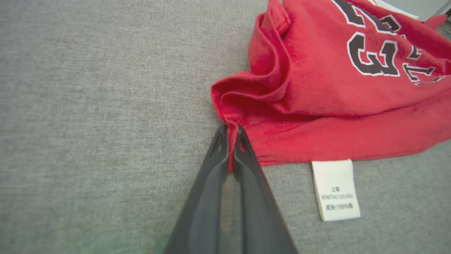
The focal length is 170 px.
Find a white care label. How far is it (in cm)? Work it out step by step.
Location: (332, 172)
Edges: (331, 161), (340, 220)
Span in pixels = √((340 − 331)² + (220 − 161)²) = 60 px
Physical span ≈ 3.2 cm
Distance from the camera = focal length × physical span / span in pixels = 170 × 3.2 / 60 = 9.1 cm
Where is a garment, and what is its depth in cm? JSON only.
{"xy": [340, 97], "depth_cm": 11.1}
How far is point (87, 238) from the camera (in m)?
0.063
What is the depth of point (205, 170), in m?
0.071
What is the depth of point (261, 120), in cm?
10.3
